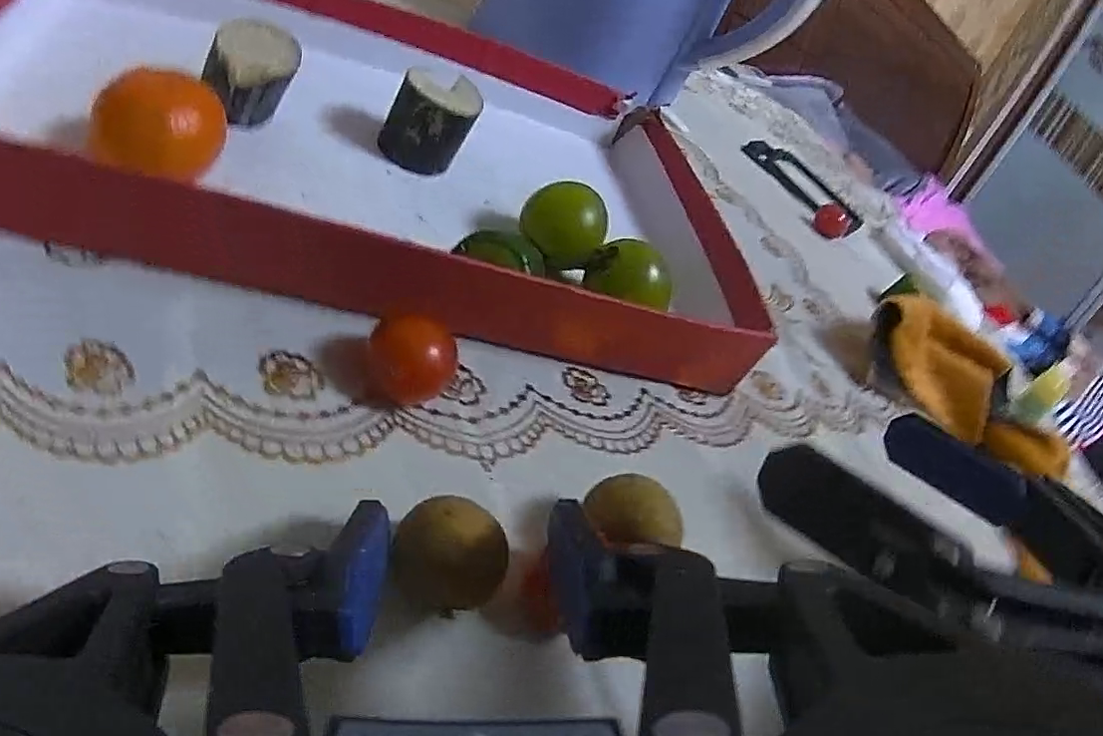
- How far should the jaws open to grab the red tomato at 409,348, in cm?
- around 2.5 cm
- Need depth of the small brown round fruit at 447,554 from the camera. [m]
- around 0.156 m
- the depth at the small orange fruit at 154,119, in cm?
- around 20.1 cm
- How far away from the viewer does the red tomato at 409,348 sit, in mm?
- around 198 mm
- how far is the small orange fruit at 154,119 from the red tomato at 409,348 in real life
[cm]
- around 10.4 cm
